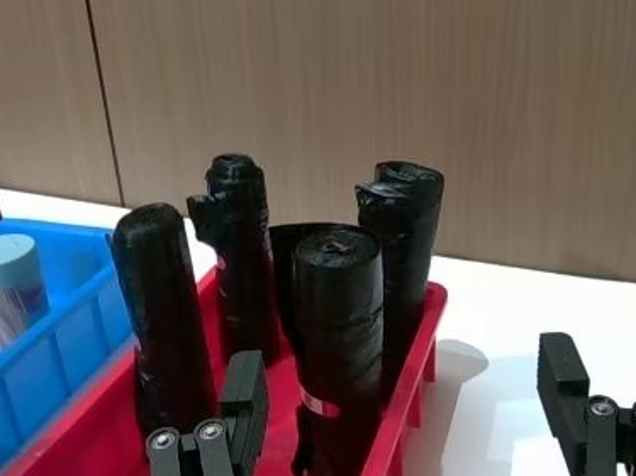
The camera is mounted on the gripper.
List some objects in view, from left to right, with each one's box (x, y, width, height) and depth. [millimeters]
1. black plastic roll: [110, 203, 105, 234], 359 mm
2. black plastic roll: [188, 154, 92, 210], 447 mm
3. black plastic roll: [270, 222, 83, 137], 360 mm
4. black plastic roll: [356, 161, 88, 237], 419 mm

